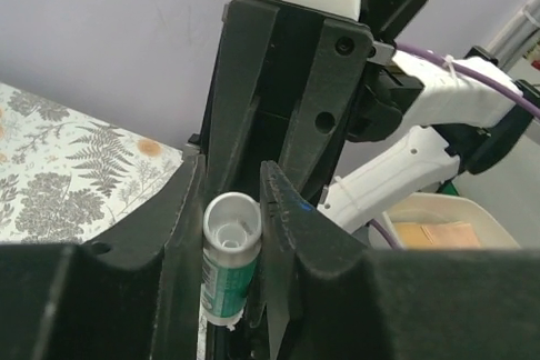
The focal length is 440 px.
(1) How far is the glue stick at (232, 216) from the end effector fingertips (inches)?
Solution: 0.7 inches.
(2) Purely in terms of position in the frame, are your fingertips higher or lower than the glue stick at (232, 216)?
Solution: Higher.
